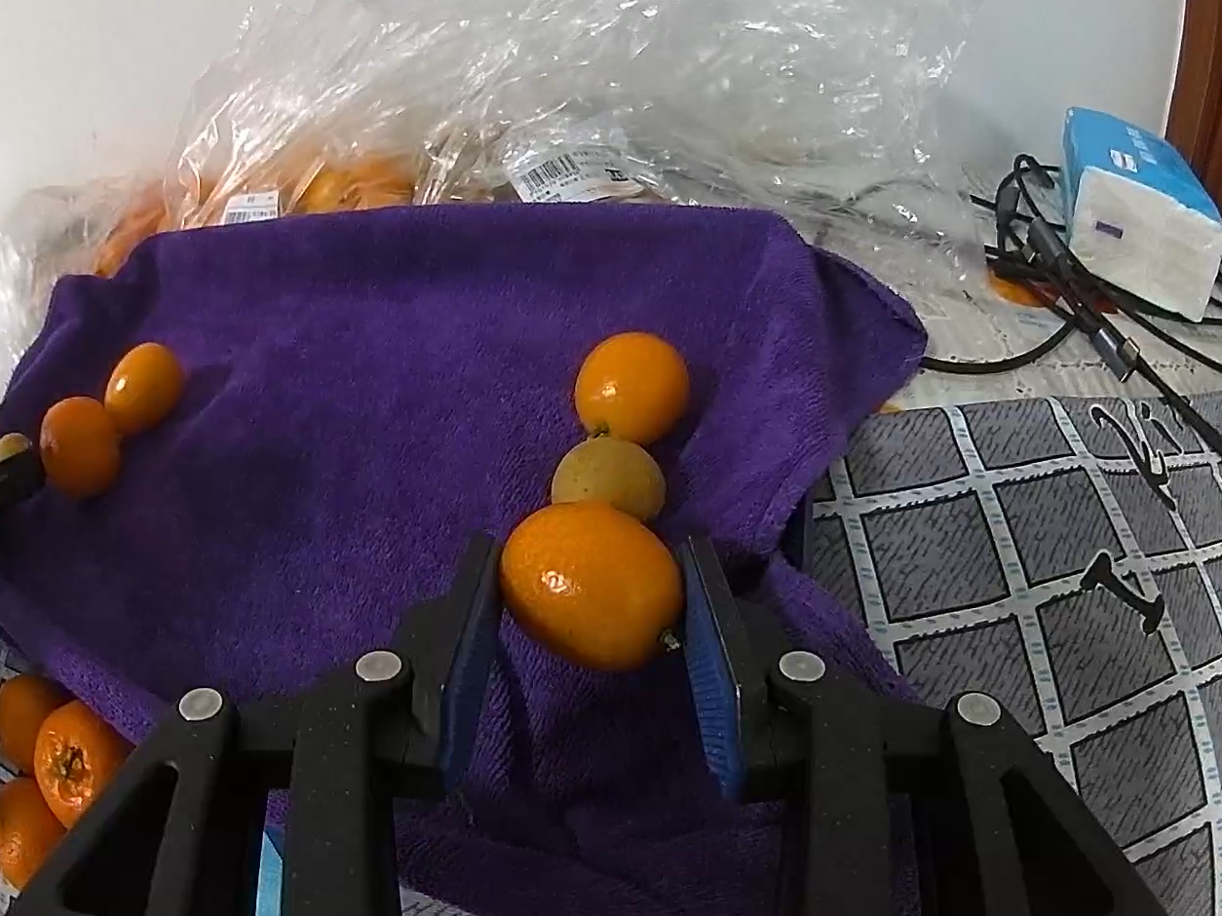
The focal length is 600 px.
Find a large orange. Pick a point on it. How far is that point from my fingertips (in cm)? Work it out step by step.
Where the fingertips would meet: at (593, 566), depth ≈ 12.9 cm
Large orange: at (591, 583), depth ≈ 10.0 cm
Forward = object depth − fingertip depth = 10.0 − 12.9 = -2.9 cm
Right of the fingertips ≈ -0.1 cm
Down from the fingertips ≈ -0.5 cm
Straight-line distance = √(forward² + right² + down²) = √((-2.9)² + (-0.1)² + (-0.5)²) = 2.9 cm
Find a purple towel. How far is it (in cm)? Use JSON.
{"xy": [374, 407], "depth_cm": 19.7}
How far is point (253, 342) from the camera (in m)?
0.233
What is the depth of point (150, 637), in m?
0.137
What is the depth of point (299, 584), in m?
0.150
